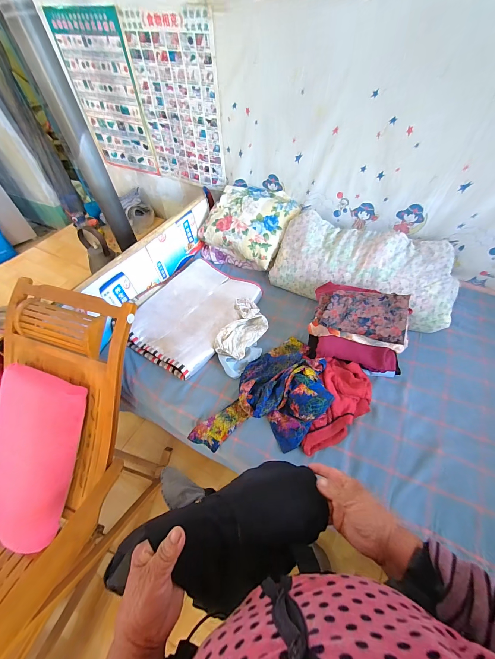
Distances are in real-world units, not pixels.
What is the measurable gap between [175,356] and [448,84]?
118.9cm

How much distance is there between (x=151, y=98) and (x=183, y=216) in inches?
23.23

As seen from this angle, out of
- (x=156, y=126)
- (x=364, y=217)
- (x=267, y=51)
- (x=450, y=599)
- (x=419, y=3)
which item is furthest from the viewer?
(x=156, y=126)

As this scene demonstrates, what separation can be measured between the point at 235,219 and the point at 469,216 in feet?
2.977

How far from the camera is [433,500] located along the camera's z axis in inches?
27.10

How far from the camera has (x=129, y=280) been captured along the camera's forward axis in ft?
3.435

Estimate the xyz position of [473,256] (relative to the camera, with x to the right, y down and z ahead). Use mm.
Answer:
(915, -295, 1080)

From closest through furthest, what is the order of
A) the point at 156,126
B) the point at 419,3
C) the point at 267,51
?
the point at 419,3 < the point at 267,51 < the point at 156,126

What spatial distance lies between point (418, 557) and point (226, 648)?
0.242 m

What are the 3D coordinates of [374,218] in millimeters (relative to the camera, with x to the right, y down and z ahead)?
(551, -482, 1154)

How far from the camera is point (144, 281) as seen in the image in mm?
1112

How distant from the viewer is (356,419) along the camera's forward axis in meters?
0.828

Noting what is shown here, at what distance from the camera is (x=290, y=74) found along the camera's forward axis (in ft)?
3.113

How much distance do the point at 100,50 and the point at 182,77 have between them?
0.446m

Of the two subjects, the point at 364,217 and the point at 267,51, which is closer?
the point at 267,51

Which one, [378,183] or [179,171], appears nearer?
[378,183]

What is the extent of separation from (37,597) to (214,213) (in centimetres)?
136.7

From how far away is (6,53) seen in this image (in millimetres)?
1748

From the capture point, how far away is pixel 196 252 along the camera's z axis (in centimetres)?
132.5

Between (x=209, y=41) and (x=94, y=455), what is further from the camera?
(x=209, y=41)

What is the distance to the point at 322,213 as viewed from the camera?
4.120 feet

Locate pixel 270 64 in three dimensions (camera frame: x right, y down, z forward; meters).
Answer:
(0.083, -0.952, 0.955)

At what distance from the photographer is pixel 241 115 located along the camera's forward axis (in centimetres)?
110.9
